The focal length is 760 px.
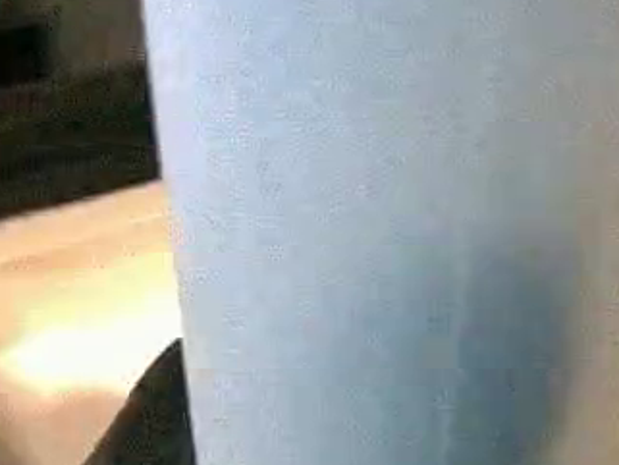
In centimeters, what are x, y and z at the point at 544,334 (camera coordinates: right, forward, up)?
(1.5, 4.8, -0.7)

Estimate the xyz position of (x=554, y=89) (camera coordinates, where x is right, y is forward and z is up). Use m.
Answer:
(0.013, 0.042, 0.008)

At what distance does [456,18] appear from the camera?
4.1 centimetres

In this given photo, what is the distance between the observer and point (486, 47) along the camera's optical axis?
41mm

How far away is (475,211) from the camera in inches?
1.76

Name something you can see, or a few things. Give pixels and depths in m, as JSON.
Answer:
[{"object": "tube", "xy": [486, 230], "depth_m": 0.045}]

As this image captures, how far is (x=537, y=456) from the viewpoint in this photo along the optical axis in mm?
52

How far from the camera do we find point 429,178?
0.145 ft

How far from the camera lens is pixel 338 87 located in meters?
0.044

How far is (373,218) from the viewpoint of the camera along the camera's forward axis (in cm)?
4.6

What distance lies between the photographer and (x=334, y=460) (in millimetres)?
53
